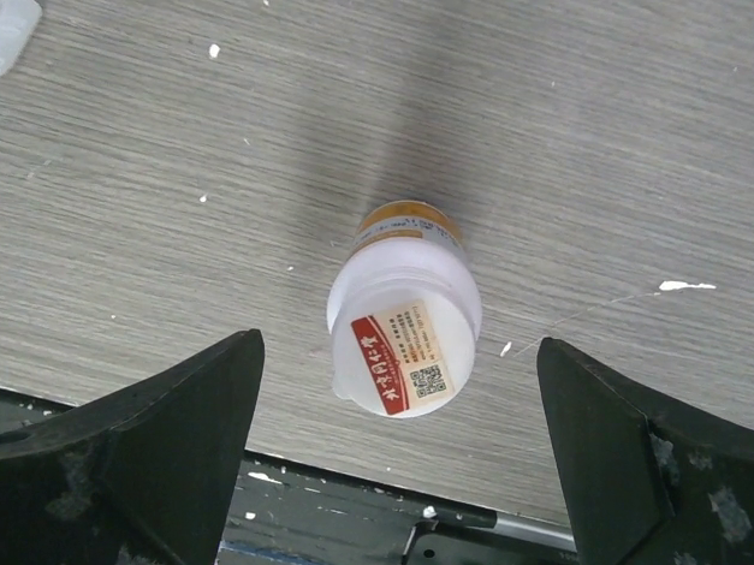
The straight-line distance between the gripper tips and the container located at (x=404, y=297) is 2.0 centimeters.
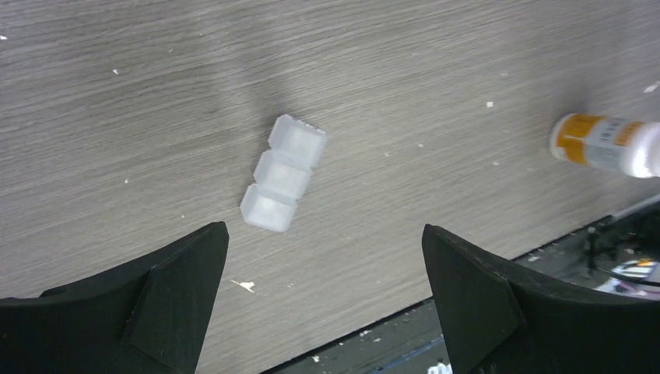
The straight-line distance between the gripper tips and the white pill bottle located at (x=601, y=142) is 30.7 centimeters.
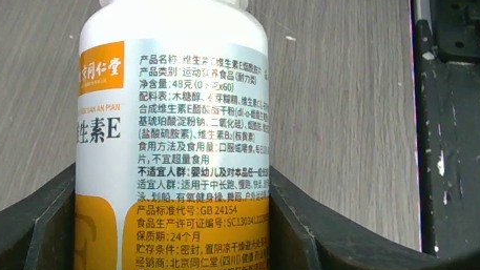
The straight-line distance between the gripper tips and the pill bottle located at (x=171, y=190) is 5.7 centimeters.
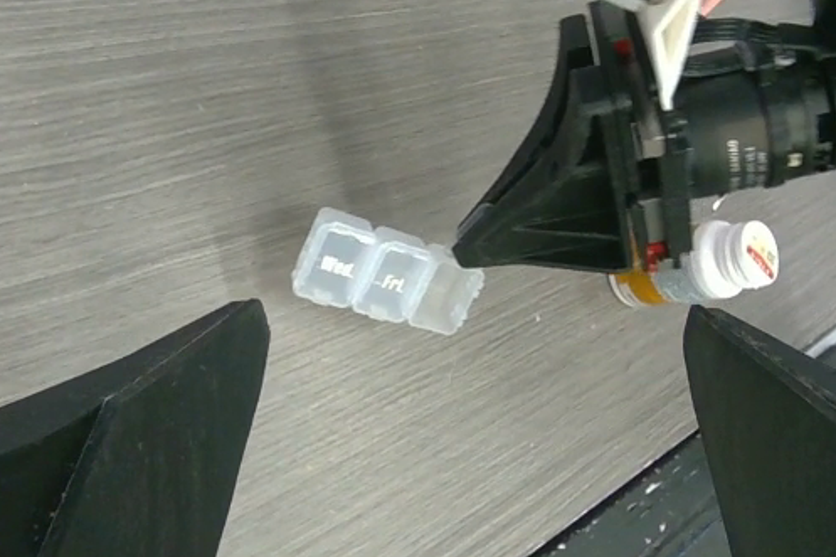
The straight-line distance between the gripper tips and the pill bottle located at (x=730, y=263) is 32.2 centimeters.
